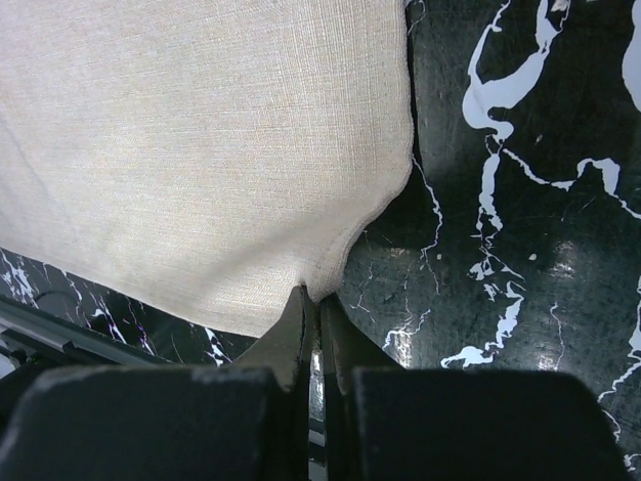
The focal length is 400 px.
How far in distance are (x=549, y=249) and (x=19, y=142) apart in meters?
0.313

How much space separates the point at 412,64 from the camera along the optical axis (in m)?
0.127

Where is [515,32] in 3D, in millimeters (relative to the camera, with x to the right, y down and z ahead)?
(54, -58, 110)

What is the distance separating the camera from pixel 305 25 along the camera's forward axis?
0.137m

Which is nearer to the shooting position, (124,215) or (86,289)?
(124,215)

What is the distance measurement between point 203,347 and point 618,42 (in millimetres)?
258

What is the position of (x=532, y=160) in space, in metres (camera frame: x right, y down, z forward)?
(0.065, -0.024, 0.121)

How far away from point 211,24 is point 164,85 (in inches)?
1.63

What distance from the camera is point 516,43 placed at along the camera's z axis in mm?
111

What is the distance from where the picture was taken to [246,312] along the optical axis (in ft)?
0.713

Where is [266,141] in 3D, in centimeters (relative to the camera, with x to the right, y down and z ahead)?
(-2.2, -4.1, 16.7)

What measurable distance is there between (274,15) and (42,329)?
42.4cm

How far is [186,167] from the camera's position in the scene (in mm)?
198

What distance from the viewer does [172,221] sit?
0.222m

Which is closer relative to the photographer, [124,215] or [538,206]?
[538,206]

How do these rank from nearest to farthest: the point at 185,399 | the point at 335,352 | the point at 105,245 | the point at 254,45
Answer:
the point at 185,399 < the point at 335,352 < the point at 254,45 < the point at 105,245

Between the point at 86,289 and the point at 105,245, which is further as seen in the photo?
the point at 86,289

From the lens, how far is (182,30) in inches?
6.42

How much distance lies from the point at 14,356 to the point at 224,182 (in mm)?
432

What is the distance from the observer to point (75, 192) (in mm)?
259

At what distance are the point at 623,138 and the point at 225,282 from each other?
0.182m

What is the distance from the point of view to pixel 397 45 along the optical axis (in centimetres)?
12.6

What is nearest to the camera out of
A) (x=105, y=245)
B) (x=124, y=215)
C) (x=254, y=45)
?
(x=254, y=45)
